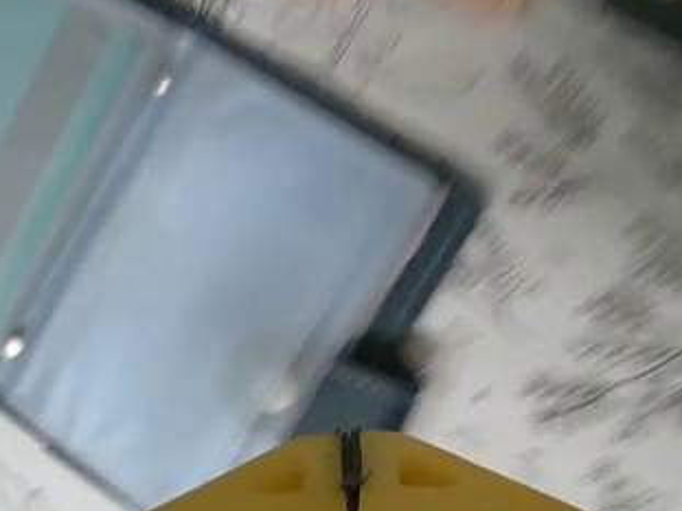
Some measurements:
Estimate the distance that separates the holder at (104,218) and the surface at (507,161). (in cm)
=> 9.1 cm
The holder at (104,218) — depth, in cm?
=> 19.3 cm
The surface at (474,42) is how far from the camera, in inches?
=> 7.4 in
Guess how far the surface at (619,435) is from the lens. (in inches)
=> 7.6 in
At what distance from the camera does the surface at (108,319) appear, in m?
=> 0.195 m
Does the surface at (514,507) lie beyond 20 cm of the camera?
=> No
